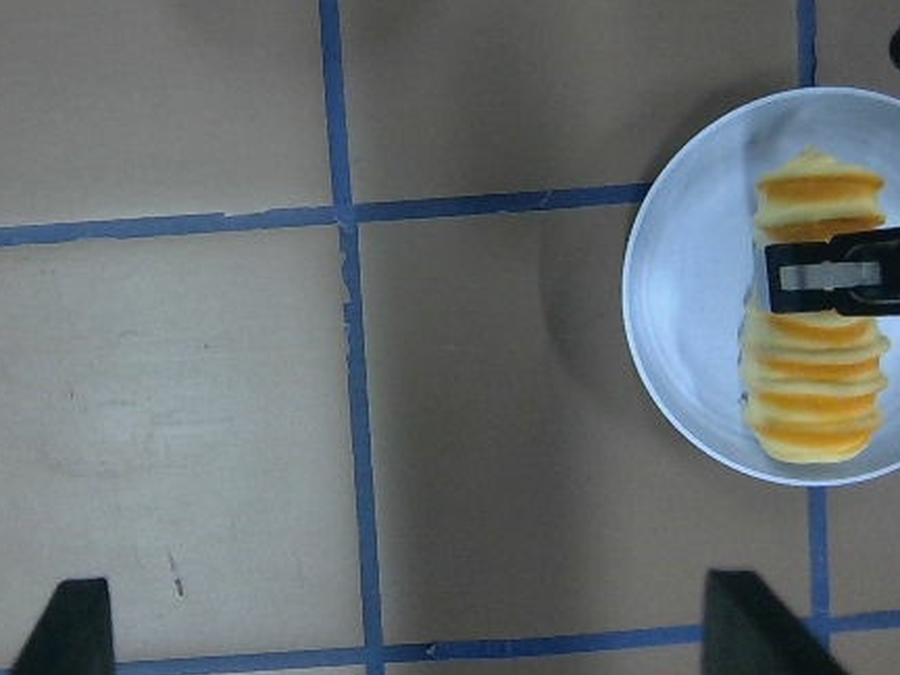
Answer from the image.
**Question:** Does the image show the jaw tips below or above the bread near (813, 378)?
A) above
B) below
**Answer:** B) below

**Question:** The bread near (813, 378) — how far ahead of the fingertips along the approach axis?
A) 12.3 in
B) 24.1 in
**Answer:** A) 12.3 in

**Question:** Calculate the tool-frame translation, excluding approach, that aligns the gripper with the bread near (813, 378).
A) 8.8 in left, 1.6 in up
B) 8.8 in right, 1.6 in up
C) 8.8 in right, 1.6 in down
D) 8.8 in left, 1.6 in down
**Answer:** C) 8.8 in right, 1.6 in down

